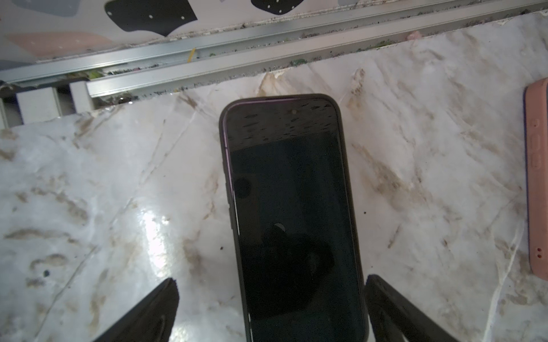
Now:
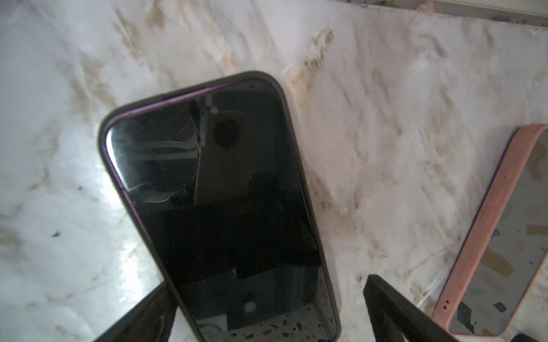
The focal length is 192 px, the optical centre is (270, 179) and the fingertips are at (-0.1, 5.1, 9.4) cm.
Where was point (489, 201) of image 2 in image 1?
[531, 149]
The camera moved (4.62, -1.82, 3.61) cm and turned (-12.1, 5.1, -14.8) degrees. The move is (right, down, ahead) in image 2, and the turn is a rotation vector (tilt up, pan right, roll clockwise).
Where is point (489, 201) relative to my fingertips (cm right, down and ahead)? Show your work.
Match in image 1: (531, 149)
Lens distortion: small, but non-square pixels can throw off triangulation
Estimated depth ~ 13.2 cm
Right of the camera ~ 15.1 cm
Down from the camera ~ 1.3 cm
From the fingertips = (right, down, depth) - fingertips = (15.1, 1.3, 13.2) - (-0.1, 5.1, 9.4) = (15.2, -3.8, 3.8) cm
Between the fingers? no
